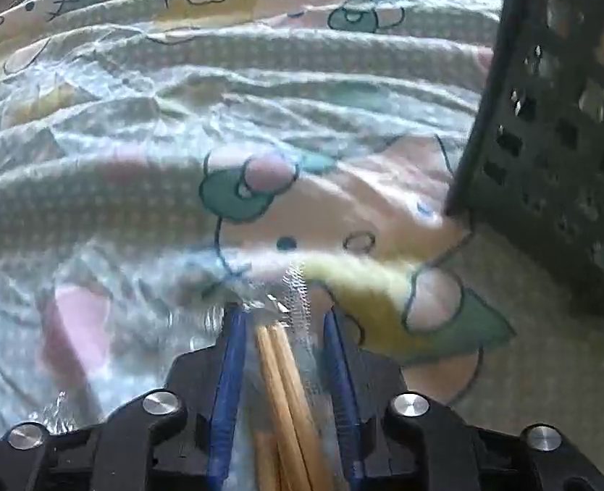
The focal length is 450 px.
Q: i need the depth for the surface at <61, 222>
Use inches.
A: 5.7
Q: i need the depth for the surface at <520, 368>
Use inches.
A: 4.7
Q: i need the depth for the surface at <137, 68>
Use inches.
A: 7.4
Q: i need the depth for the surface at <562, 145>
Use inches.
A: 3.9
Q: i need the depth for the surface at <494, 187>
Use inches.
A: 5.0
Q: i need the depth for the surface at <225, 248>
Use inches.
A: 5.5
